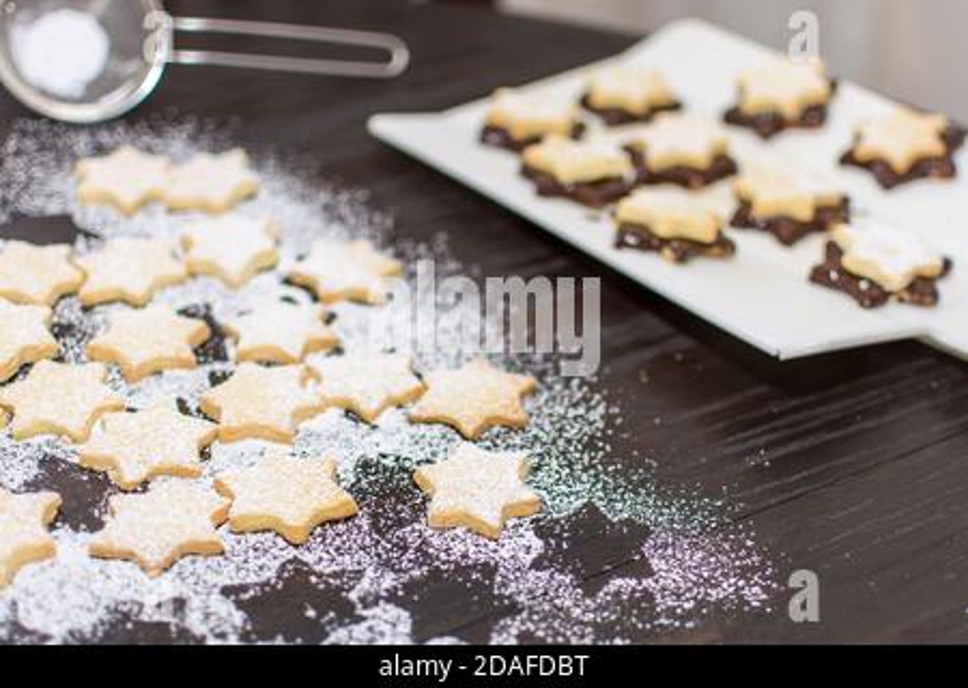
Now determine: the star-shaped cookie near (162, 525) or the sieve handle near (289, 35), which is farther from the camera? Tell me briefly. Answer: The sieve handle, by depth.
Need depth of point (525, 44) from the camera. Answer in a sentence. Answer: I'd say 1.179 m.
depth of point (149, 362)
Tell me briefly. Answer: Roughly 0.864 m from the viewpoint.
Find the distance between point (435, 549) and the camera. Answer in a sentence. Answer: The camera is 0.784 m from point (435, 549).
Report the depth value at point (321, 145). Tell me briefly. Answer: About 1.056 m.
